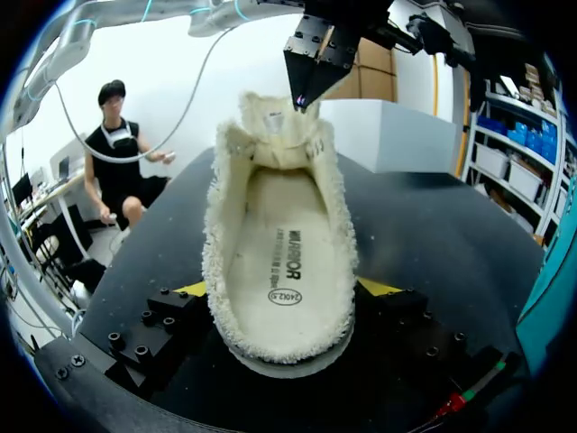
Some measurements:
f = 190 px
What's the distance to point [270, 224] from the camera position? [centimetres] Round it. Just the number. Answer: 14
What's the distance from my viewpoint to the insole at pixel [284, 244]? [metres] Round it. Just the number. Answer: 0.13
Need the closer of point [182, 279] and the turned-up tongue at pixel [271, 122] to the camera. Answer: point [182, 279]
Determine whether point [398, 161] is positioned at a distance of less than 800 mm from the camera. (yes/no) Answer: yes
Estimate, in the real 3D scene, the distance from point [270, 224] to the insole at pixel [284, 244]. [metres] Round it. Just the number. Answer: 0.02
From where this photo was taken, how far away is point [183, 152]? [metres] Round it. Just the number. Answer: 1.34
